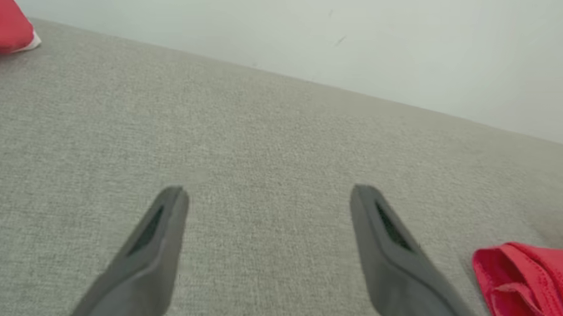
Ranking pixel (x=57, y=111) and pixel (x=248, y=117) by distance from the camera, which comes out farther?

pixel (x=248, y=117)

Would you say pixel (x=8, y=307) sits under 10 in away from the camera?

Yep

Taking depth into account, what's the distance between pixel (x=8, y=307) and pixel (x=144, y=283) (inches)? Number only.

4.5

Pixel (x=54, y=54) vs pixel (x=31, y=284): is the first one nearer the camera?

Nope

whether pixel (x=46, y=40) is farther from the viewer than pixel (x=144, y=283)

Yep

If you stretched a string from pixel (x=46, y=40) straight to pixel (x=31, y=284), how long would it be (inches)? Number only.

9.3

